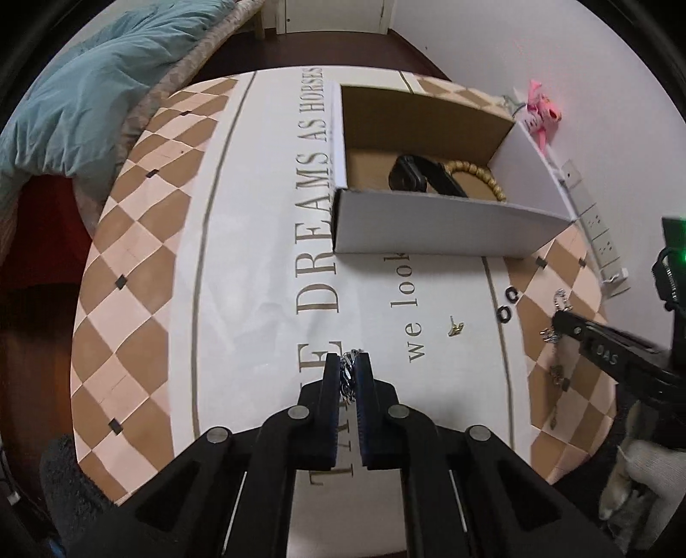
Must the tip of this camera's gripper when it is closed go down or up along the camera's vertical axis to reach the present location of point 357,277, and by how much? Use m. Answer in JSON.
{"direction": "up", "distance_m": 0.045}

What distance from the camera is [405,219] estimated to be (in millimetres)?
146

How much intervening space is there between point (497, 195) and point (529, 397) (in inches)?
7.52

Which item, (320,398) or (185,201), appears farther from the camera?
(185,201)

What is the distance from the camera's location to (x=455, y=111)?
178 mm

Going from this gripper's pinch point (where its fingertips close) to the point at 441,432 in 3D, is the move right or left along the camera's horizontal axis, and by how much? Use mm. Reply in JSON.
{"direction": "right", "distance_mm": 32}

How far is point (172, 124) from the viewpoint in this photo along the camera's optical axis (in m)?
0.23

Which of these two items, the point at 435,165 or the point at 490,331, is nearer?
the point at 490,331

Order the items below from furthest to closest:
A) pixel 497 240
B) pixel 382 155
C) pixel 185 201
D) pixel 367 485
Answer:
1. pixel 382 155
2. pixel 185 201
3. pixel 497 240
4. pixel 367 485

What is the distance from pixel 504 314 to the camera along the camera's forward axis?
18.4cm

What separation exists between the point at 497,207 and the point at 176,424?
0.25 m

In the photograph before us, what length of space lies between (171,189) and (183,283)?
105mm

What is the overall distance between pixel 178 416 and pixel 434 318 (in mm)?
193

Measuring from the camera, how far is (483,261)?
0.649 ft

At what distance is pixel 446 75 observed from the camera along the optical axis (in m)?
1.03

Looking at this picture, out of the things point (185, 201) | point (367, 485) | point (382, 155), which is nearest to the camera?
point (367, 485)

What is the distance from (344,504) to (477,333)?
15.4 centimetres

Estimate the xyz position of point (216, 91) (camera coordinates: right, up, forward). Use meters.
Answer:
(-0.183, 0.286, 0.259)

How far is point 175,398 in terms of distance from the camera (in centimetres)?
14.2

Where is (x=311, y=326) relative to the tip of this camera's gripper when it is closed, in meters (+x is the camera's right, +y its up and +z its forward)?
(-0.022, 0.012, 0.038)

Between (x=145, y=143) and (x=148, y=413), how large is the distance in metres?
0.31

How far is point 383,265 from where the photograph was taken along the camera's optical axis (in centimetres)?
18.8

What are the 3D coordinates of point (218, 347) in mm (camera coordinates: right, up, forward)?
(-84, -37, 158)

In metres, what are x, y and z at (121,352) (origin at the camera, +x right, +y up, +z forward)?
(-0.174, -0.047, 0.146)

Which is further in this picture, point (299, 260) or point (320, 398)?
point (299, 260)

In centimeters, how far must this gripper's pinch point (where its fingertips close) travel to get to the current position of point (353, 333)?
4.0

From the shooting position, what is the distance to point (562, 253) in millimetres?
213
